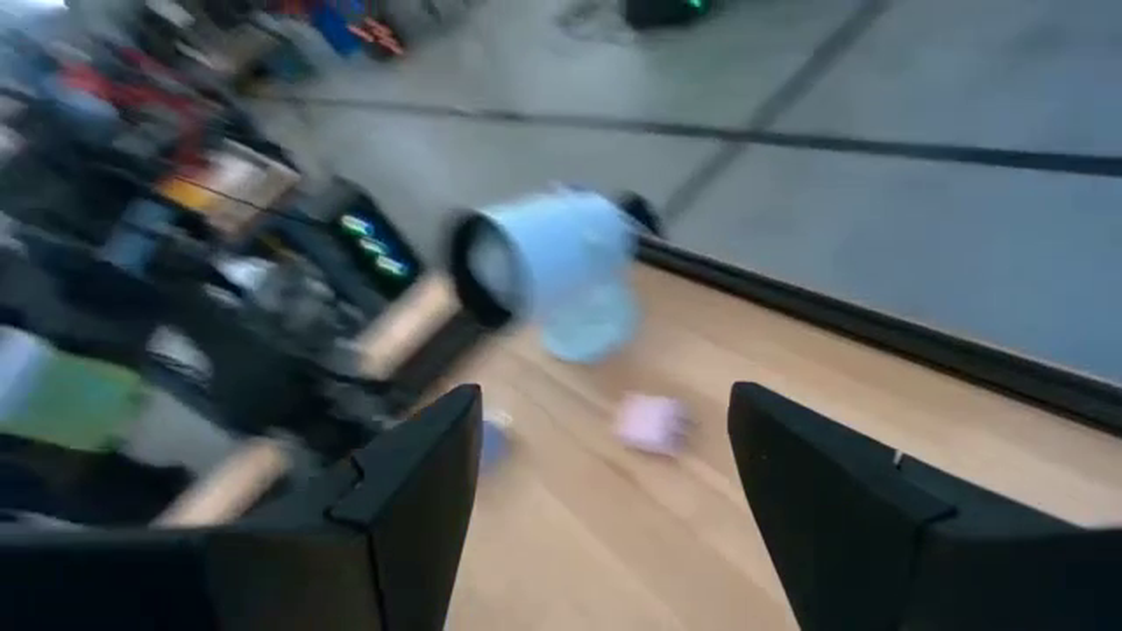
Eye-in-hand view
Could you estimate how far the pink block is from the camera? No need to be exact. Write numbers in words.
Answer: eighteen inches
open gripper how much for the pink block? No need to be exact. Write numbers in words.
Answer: two inches
